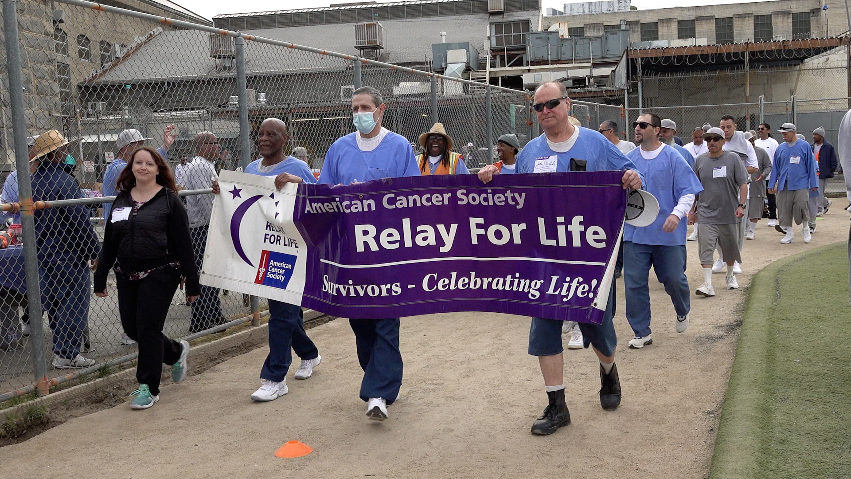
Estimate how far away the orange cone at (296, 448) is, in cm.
453.1
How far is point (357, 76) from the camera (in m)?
8.570
